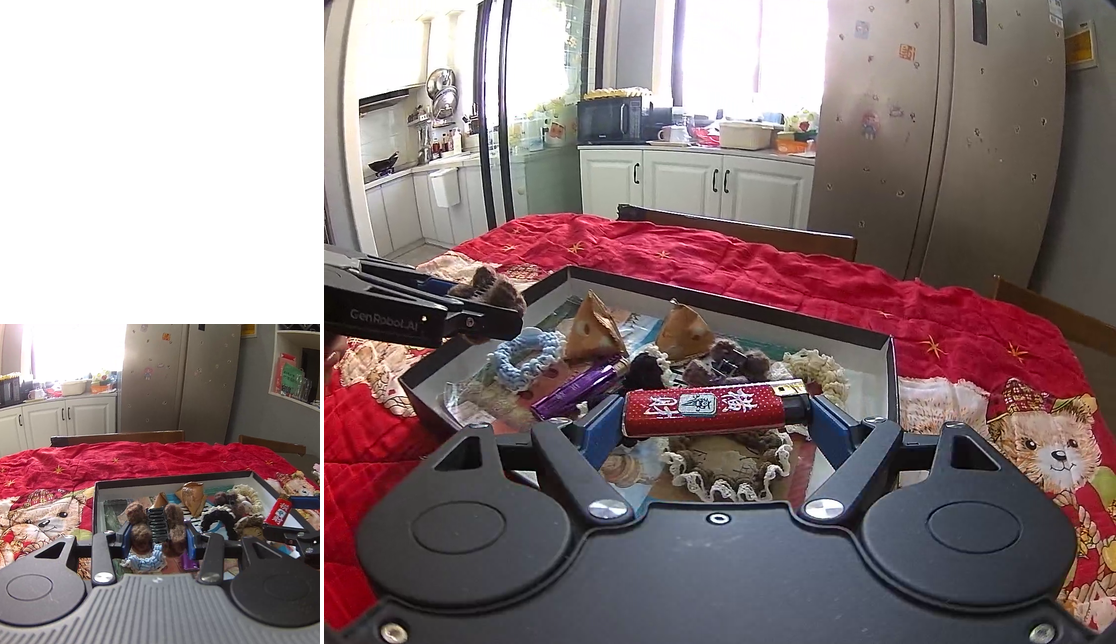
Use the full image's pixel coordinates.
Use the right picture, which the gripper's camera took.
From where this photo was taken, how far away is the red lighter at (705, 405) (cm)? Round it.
around 14 cm
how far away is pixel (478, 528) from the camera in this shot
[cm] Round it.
around 4 cm
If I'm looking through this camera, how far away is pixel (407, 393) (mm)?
around 191 mm
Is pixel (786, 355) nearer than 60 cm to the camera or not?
yep
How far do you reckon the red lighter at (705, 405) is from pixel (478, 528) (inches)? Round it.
around 4 in
